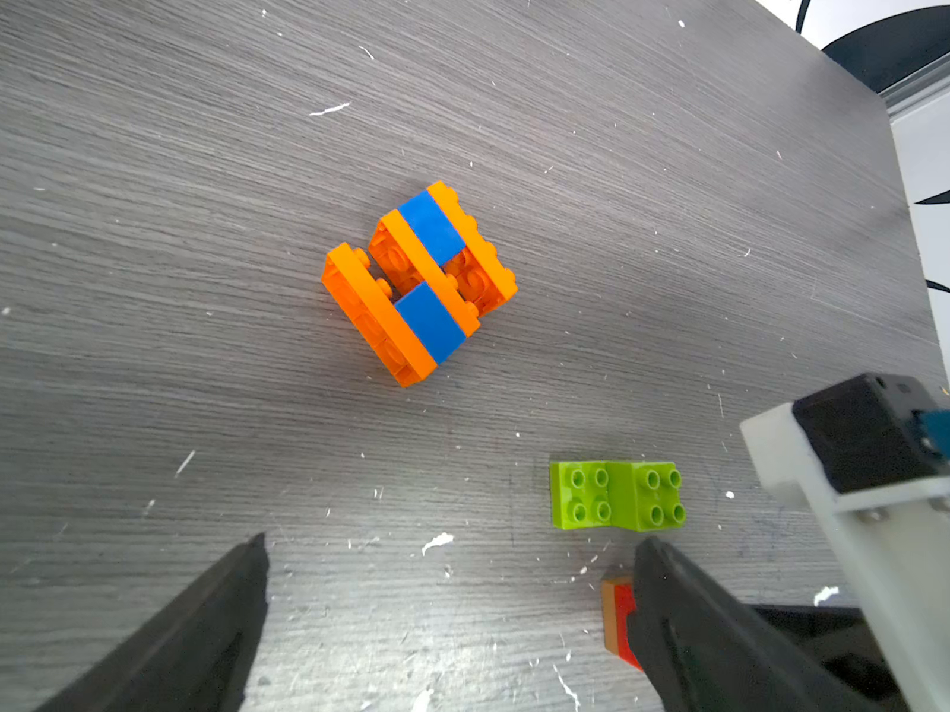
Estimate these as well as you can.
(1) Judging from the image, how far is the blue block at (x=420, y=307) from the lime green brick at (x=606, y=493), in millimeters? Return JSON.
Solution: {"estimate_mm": 143}
